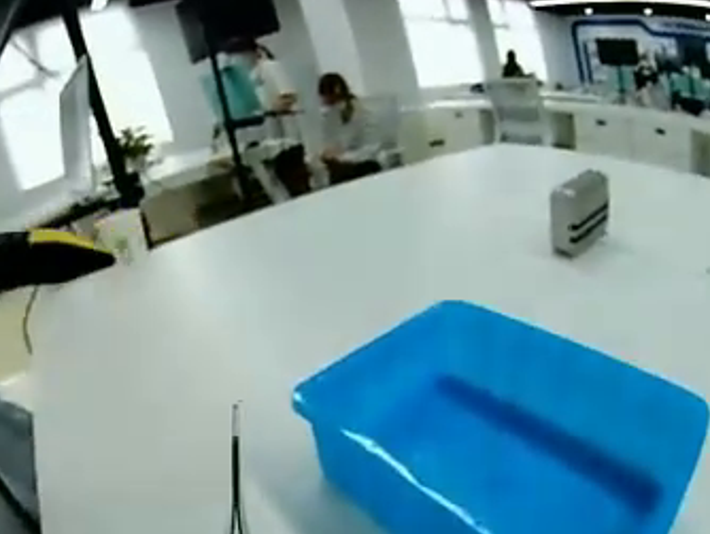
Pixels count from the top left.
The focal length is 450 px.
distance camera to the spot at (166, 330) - 0.39m
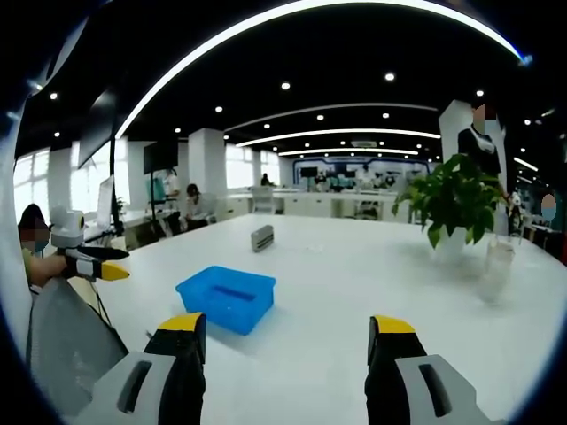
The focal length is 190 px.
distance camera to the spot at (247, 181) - 5.91m
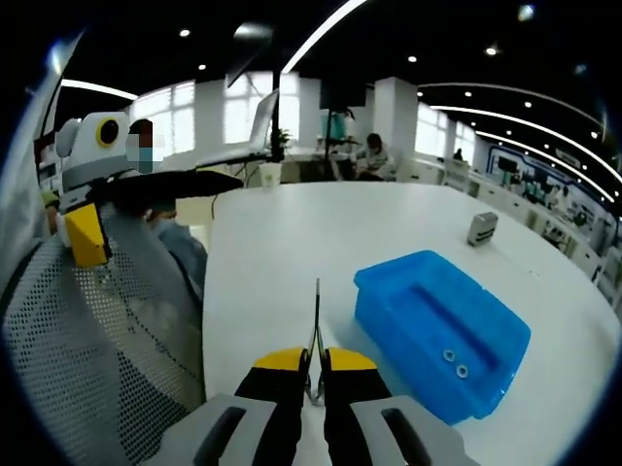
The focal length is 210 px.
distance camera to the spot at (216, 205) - 0.50m
